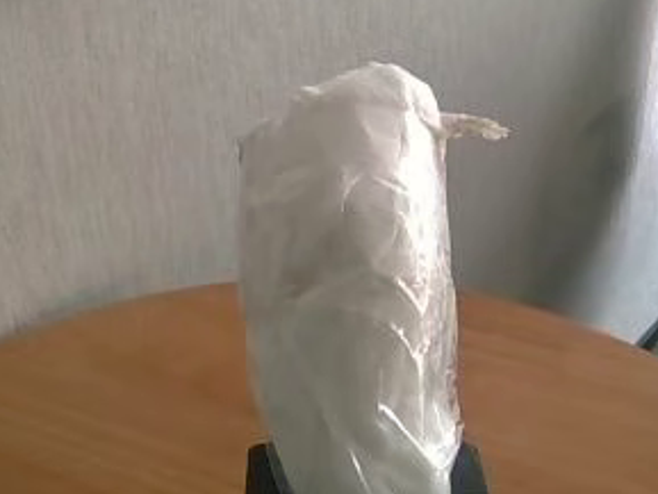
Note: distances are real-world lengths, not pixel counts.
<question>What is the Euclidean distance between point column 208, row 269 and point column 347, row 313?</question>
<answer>Around 55.0 centimeters.</answer>
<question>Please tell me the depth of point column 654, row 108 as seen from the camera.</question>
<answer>Around 135.3 centimeters.</answer>
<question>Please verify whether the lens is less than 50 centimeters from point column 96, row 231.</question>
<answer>No.</answer>
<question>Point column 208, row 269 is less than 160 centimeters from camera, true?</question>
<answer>Yes.</answer>
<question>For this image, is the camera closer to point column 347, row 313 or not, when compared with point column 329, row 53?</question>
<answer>Yes.</answer>
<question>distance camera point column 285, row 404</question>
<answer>Around 16.0 centimeters.</answer>
